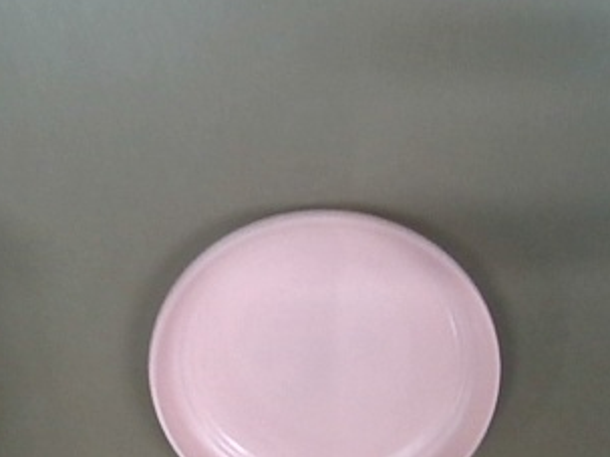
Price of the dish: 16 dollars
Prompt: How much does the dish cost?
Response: The dish costs 16 dollars.

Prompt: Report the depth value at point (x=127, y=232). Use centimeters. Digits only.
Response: 44.0

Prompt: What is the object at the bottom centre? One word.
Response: Plate

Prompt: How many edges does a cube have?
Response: A cube has 12 edges.

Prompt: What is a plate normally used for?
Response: Serving food

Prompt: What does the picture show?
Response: A pink plate lies on a plain grey surface, with its bottom edge cut off by the frame.

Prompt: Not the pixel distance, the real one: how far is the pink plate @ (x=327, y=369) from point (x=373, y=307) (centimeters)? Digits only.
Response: 4.8

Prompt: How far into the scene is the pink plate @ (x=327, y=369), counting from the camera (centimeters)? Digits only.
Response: 46.0

